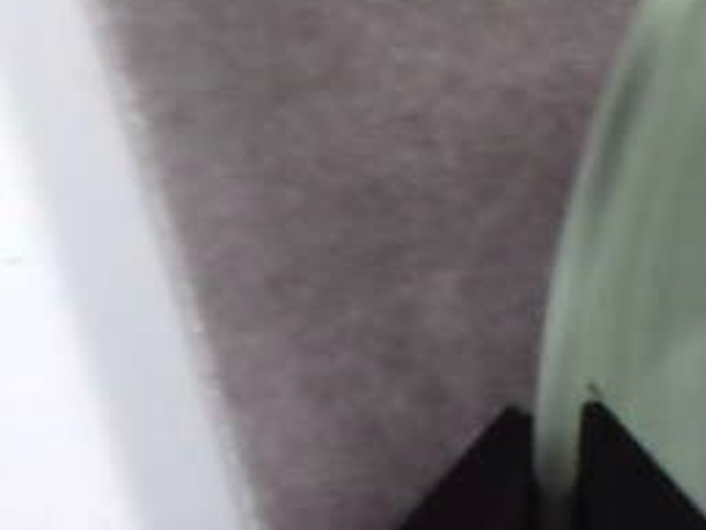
(1) Need depth of point <48, 311> from the camera. [mm]
Solution: Looking through the camera, point <48, 311> is about 176 mm away.
(2) Need depth of point <657, 122> from the camera. [mm]
Solution: Looking through the camera, point <657, 122> is about 100 mm away.
(3) Need depth of point <380, 440> from the camera. [mm]
Solution: Looking through the camera, point <380, 440> is about 180 mm away.
(4) Need depth of point <506, 377> from the camera. [mm]
Solution: Looking through the camera, point <506, 377> is about 179 mm away.
(5) Need depth of point <446, 355> from the camera. [mm]
Solution: Looking through the camera, point <446, 355> is about 178 mm away.
